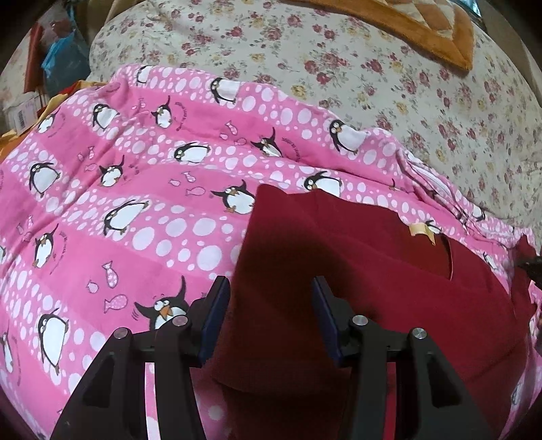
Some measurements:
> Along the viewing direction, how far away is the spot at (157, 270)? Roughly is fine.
Approximately 14 centimeters
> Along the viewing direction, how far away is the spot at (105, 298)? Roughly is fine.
Approximately 11 centimeters
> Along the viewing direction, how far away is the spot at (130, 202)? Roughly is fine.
Approximately 19 centimeters
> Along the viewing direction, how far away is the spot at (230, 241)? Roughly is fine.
Approximately 17 centimeters
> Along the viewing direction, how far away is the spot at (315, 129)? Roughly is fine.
Approximately 26 centimeters
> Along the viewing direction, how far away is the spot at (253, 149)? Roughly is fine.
Approximately 29 centimeters
